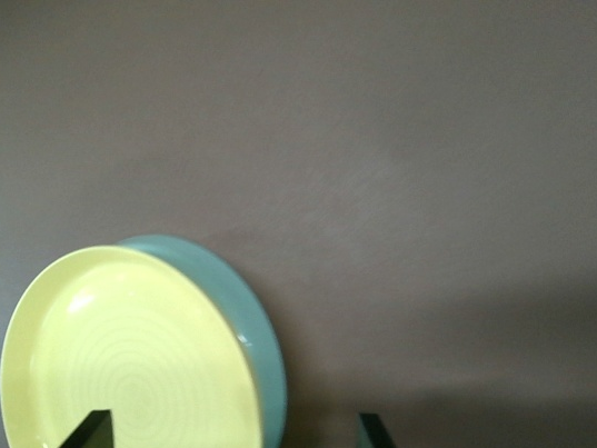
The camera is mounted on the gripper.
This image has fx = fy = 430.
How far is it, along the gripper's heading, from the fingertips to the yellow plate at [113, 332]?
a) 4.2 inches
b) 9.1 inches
a
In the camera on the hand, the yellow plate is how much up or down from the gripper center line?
0.3 inches up
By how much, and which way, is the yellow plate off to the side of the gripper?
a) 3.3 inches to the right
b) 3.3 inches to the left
b
